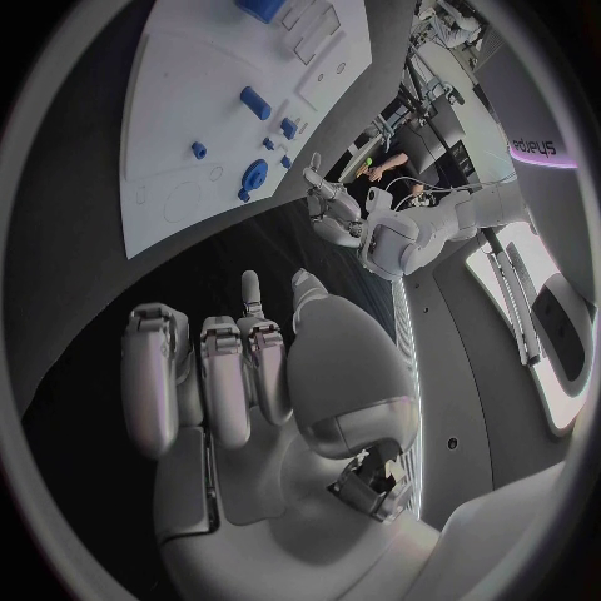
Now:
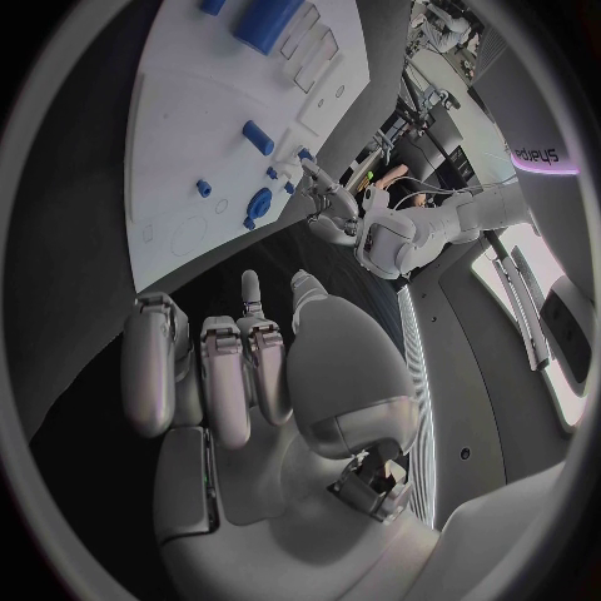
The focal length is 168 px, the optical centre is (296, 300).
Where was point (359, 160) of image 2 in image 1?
[358, 145]
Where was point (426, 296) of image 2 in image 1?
[419, 286]
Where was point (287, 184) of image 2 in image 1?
[283, 158]
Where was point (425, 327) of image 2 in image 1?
[417, 317]
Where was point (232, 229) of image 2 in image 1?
[226, 200]
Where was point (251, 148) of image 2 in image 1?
[248, 114]
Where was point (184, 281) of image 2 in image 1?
[176, 250]
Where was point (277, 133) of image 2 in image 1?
[275, 102]
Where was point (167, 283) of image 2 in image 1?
[159, 251]
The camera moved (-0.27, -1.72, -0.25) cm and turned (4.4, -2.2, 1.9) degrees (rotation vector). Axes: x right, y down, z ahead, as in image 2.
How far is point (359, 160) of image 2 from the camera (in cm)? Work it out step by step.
Match in image 1: (358, 145)
Lens distortion: too large to triangulate
Estimated depth: about 149.9 cm
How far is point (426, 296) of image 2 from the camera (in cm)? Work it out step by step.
Match in image 1: (419, 286)
Lens distortion: too large to triangulate
Estimated depth: about 205.5 cm
